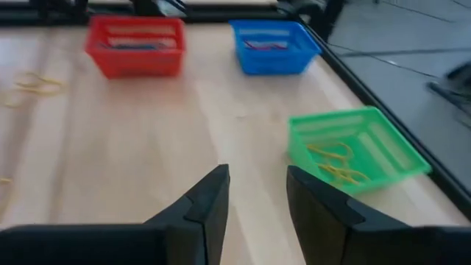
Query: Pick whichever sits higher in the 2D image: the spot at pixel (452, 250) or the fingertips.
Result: The fingertips are higher in the 2D image.
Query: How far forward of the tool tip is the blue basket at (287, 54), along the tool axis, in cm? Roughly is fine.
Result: Roughly 36 centimetres ahead of the tips.
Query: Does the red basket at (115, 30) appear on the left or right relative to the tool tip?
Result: That's left.
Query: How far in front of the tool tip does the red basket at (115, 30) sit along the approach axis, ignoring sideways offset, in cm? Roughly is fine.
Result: About 37 centimetres along the axis.
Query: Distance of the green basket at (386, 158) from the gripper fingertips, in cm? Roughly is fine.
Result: It's 31 centimetres.
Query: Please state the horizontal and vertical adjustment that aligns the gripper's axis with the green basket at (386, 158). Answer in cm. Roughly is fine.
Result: Move the gripper 20 centimetres right and 10 centimetres down.
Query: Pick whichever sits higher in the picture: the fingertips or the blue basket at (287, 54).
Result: The blue basket at (287, 54) is higher in the picture.
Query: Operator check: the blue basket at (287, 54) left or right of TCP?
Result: That's right.
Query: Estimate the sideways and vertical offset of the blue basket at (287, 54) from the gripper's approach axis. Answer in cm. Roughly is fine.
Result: To center the blue basket at (287, 54) on the tool axis, the gripper moves 8 centimetres right and 4 centimetres up.
